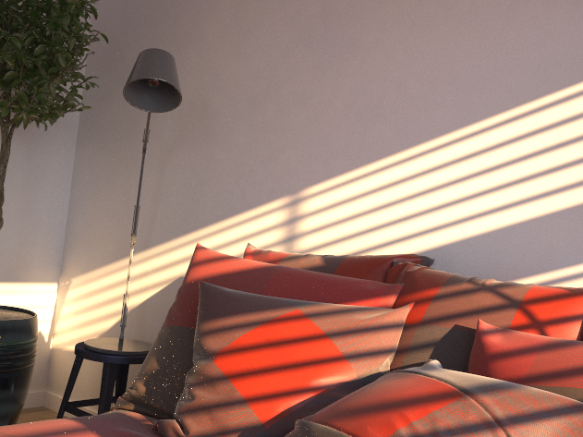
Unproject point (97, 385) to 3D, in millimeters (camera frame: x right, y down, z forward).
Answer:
(-900, 779, 3901)

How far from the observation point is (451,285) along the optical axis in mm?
2322

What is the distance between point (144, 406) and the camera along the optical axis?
2404 millimetres

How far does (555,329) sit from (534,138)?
674mm

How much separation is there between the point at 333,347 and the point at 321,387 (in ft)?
0.40

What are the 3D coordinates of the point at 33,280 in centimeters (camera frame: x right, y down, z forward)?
(-124, 30, 407)

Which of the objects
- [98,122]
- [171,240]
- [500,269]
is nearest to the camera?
[500,269]

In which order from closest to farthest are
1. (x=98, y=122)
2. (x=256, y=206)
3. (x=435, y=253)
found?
1. (x=435, y=253)
2. (x=256, y=206)
3. (x=98, y=122)

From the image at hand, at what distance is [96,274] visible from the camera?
3968 millimetres

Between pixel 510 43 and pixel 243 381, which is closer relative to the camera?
pixel 243 381

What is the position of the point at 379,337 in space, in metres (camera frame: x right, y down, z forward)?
(0.23, 0.32, 2.16)

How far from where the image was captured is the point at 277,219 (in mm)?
3199

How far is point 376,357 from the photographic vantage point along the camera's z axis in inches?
83.6

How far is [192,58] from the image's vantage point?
361cm

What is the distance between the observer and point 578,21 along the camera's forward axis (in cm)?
241

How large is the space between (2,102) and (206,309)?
1.51 meters

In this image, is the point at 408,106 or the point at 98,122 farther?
the point at 98,122

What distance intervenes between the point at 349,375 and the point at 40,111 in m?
1.96

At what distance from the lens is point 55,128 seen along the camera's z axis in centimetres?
407

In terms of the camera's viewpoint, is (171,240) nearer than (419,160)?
No

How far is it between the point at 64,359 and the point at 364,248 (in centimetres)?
190

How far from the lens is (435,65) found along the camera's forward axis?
2752mm

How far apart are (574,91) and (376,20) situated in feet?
2.72
